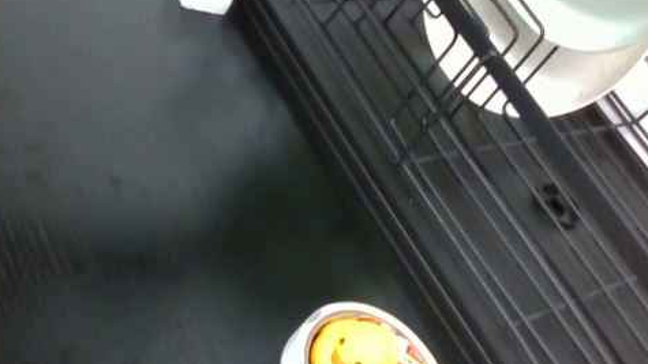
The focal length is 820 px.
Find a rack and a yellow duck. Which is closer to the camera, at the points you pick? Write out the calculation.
Rack: pixel (520, 221), depth ≈ 58.7 cm
Yellow duck: pixel (354, 351), depth ≈ 43.5 cm
Depths: 43.5 < 58.7
Closer: yellow duck
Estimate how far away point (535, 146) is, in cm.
64.1
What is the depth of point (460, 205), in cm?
56.9
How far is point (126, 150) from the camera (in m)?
0.486
